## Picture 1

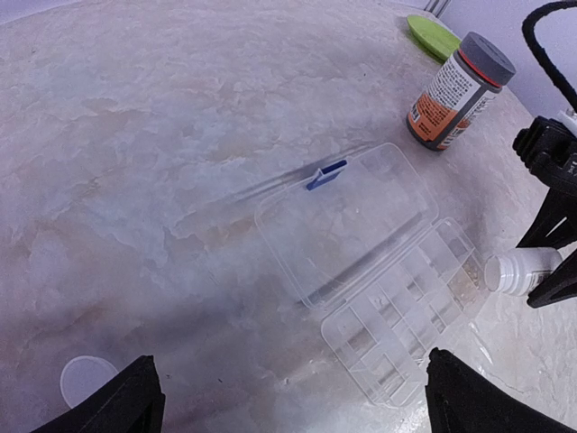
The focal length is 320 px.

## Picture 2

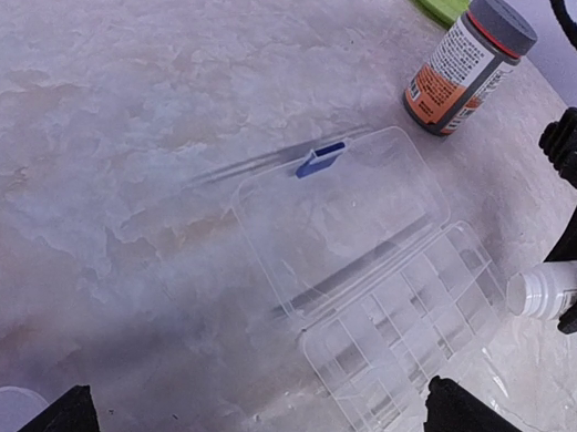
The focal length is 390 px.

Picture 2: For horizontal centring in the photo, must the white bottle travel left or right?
left

